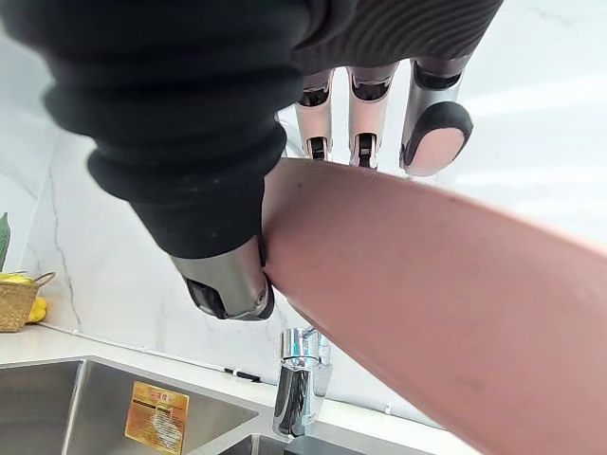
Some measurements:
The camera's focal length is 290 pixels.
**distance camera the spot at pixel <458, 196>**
That's 66 mm.

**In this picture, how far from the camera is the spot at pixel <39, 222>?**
793 mm, roughly.

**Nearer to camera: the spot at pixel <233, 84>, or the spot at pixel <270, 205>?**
I'd say the spot at pixel <233, 84>.

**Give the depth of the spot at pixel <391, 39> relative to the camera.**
The spot at pixel <391, 39> sits about 64 mm away.

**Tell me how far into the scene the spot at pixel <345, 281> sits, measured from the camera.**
71 mm from the camera.

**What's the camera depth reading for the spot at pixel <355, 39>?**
Roughly 63 mm from the viewpoint.

